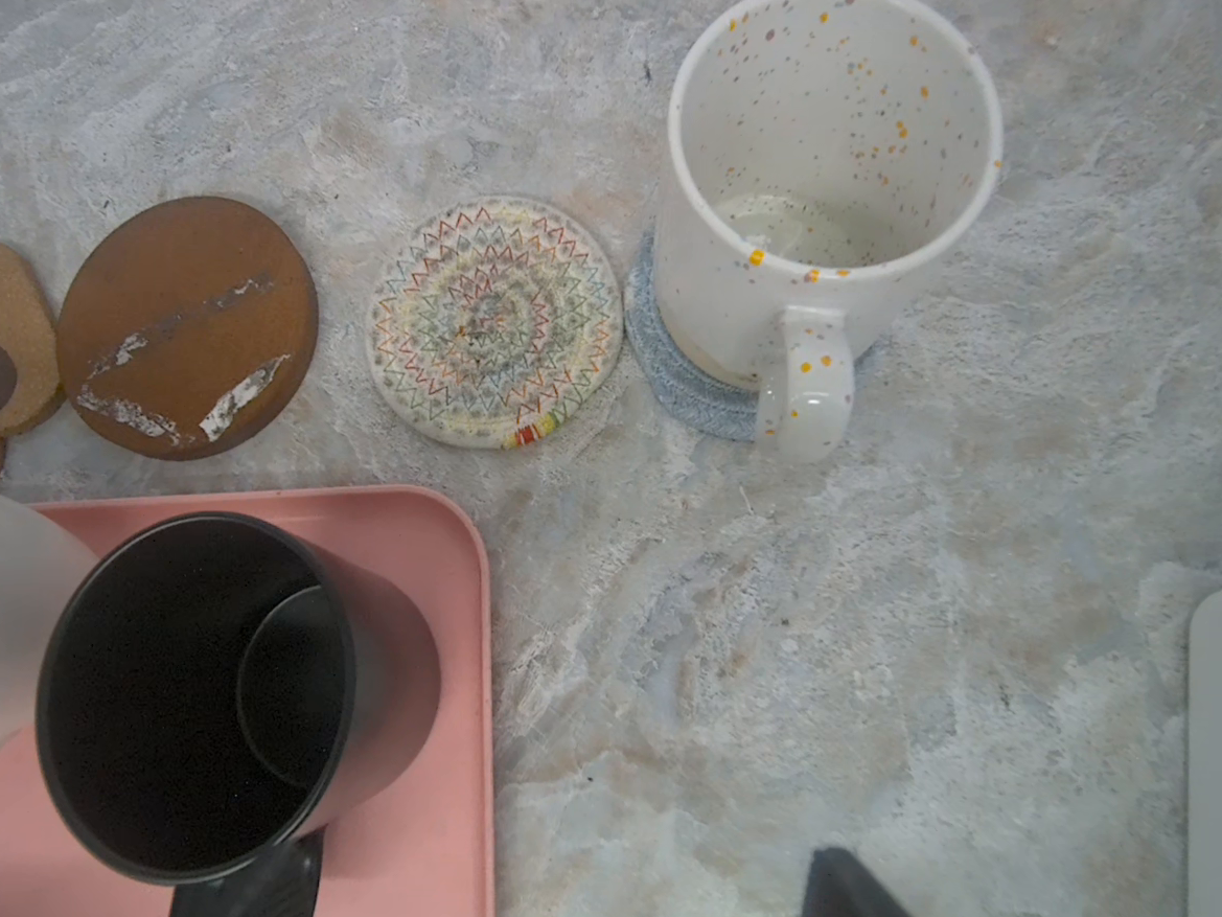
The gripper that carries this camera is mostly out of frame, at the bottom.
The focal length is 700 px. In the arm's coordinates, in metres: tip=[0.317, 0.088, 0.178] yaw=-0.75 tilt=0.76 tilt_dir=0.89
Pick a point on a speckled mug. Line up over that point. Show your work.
Speckled mug: at (833, 99)
Going straight down, the gripper lands at: (596, 779)
Gap right in the image ≈ 0.083 m
Gap up in the image ≈ 0.207 m
Image right, in the arm's axes = (cos(yaw), sin(yaw)) = (cos(-0.75), sin(-0.75)) = (0.732, -0.682)
Image up, in the arm's axes = (-sin(yaw), cos(yaw)) = (0.682, 0.732)
Move = gap right · image right + gap up · image up = 0.083 · (0.732, -0.682) + 0.207 · (0.682, 0.732) = (0.202, 0.095) m
New position = tip + move = (0.317, 0.088) + (0.202, 0.095) = (0.519, 0.183) m
Distance to move = √(0.202² + 0.095²) = 0.223 m
Lined up before moving (within 0.02 m)? 0.223 ≥ 0.02, so no
